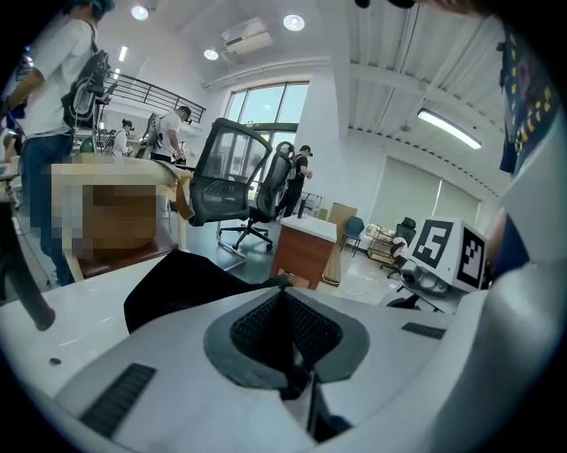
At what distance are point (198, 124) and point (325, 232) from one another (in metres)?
6.362

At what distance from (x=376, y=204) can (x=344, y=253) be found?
4.951 feet

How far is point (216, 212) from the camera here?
0.791 m

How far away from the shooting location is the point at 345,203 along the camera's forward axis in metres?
3.166

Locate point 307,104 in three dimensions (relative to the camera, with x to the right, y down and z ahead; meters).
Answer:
(0.737, -3.364, 2.995)

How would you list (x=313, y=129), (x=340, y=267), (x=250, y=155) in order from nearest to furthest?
(x=250, y=155), (x=340, y=267), (x=313, y=129)

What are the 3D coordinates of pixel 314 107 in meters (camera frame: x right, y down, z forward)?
(0.892, -3.217, 2.944)

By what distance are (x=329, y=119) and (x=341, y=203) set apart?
225.3cm

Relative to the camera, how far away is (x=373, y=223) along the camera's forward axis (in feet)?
9.761

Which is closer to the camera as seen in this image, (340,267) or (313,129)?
(340,267)

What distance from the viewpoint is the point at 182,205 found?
32.2 centimetres

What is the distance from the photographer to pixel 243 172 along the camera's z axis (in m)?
0.878

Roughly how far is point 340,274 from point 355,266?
64.8 cm

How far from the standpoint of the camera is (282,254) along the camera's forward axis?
103.5 cm

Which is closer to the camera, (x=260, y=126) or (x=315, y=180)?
(x=315, y=180)

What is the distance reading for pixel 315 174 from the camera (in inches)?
129.57

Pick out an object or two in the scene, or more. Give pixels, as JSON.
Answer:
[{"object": "bag", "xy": [178, 286]}]

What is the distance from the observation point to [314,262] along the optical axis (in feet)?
3.115
